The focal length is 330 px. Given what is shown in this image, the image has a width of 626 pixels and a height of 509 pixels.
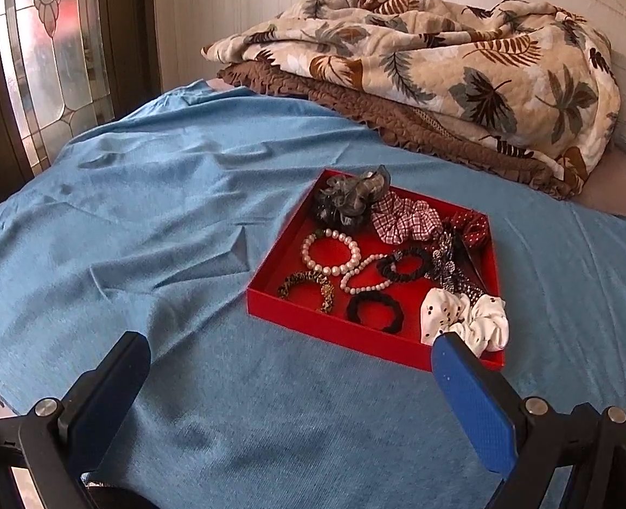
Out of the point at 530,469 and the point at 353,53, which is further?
the point at 353,53

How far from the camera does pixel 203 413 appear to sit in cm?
21.8

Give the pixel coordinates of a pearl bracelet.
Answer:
[331,253]

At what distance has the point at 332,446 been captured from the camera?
0.215 metres

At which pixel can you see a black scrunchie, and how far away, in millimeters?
(375,310), 313 millimeters

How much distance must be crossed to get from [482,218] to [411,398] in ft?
0.812

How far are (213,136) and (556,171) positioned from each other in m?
0.689

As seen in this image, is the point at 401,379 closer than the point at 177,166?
Yes

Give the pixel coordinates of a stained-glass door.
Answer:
(44, 15)

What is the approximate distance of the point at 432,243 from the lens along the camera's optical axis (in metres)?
0.374

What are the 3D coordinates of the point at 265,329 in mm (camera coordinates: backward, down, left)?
(-288, 67, 41)

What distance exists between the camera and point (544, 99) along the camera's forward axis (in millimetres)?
456

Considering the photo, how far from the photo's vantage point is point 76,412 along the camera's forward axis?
0.060m

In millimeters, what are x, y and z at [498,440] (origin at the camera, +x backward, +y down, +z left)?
(-64, 46, -46)

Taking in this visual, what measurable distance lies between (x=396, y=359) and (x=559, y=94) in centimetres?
57.3

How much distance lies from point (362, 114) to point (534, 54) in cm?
39.6

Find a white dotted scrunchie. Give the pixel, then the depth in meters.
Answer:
(466,318), 0.284 meters

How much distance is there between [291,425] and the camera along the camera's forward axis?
0.224 meters

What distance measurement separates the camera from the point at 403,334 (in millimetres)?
293

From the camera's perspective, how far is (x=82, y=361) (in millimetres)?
232

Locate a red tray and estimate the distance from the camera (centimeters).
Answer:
[294, 310], 27.4 centimeters

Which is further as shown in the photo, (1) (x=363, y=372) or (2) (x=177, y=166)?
(2) (x=177, y=166)

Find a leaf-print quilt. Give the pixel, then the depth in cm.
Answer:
[447, 57], 51.9 cm
